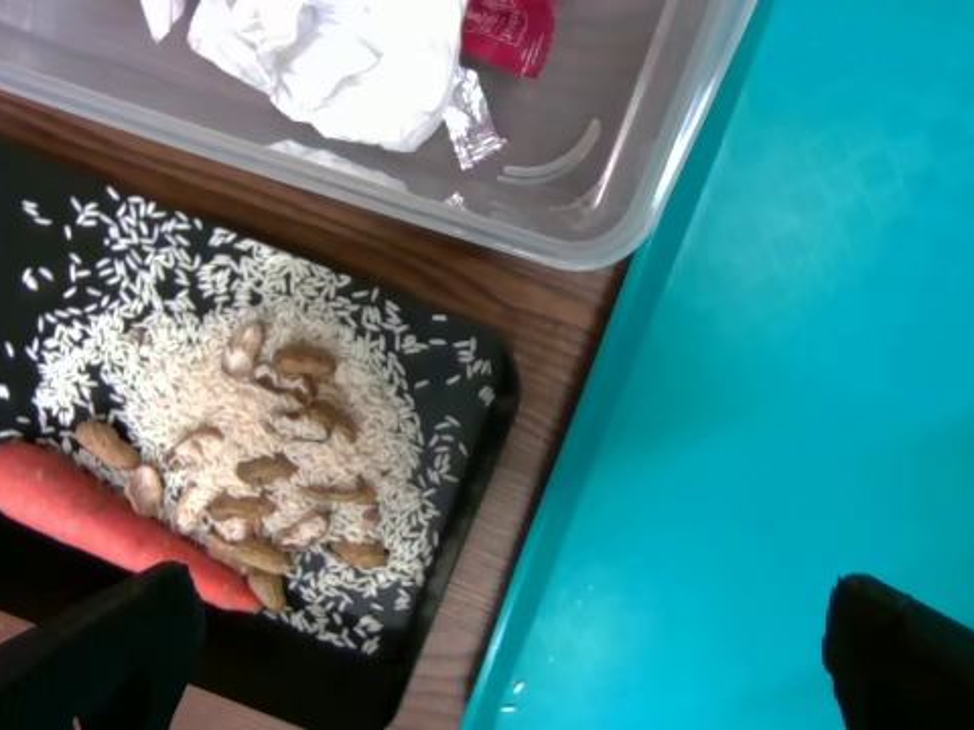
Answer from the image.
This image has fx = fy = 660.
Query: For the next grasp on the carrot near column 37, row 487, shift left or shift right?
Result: Left.
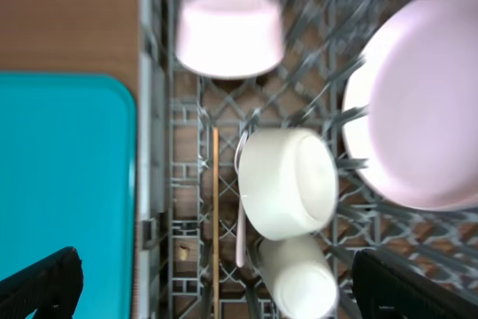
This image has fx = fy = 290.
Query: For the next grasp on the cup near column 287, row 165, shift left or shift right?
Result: Right.
